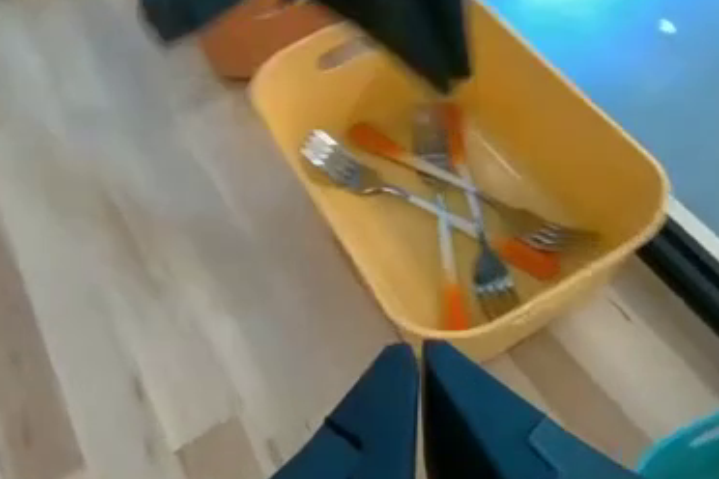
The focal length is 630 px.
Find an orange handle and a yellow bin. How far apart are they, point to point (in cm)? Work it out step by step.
Orange handle: pixel (534, 261), depth ≈ 35.5 cm
Yellow bin: pixel (557, 161), depth ≈ 35.2 cm
Offset across the image ≈ 5.8 cm
Depth offset = 35.5 - 35.2 = 0.3 cm
Straight-line distance = √(offset across the image² + depth offset²) = √(5.8² + 0.3²) = 5.8 cm
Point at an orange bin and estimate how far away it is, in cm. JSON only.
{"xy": [263, 22], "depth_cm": 41.4}
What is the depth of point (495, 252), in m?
0.362
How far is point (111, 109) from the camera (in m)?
0.467
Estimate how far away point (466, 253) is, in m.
0.366
